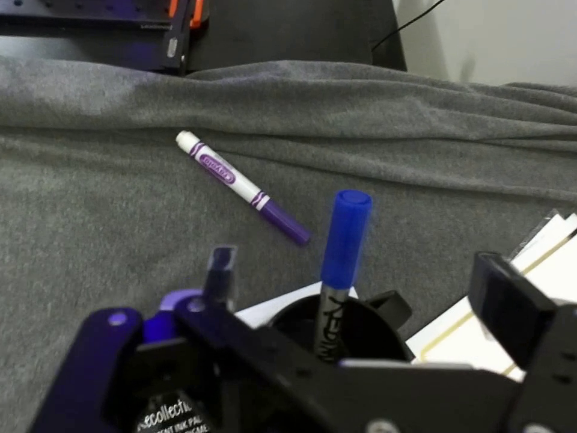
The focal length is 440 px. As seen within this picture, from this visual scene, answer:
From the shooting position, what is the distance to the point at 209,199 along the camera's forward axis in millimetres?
362

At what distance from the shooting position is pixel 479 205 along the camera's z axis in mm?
405

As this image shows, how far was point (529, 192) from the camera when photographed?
409mm

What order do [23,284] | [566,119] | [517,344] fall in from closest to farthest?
[517,344], [23,284], [566,119]

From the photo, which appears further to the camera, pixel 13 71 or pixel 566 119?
pixel 566 119

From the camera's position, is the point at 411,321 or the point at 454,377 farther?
the point at 411,321

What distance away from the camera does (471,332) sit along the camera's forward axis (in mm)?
365

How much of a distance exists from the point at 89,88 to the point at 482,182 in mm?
345

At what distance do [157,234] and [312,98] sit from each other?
177 millimetres

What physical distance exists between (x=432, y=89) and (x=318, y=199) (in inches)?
6.43

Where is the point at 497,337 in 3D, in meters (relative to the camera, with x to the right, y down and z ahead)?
(0.068, 0.039, 0.145)

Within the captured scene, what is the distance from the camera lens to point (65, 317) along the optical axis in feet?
1.035

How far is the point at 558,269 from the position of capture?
398 millimetres

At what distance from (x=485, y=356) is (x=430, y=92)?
242 millimetres

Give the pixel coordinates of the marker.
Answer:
(340,273)

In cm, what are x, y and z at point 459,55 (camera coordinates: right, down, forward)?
(34.6, -32.6, 90.5)

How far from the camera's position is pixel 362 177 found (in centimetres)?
39.3

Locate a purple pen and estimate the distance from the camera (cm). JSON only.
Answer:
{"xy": [244, 188], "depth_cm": 35.9}

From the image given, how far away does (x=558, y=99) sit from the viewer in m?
0.439
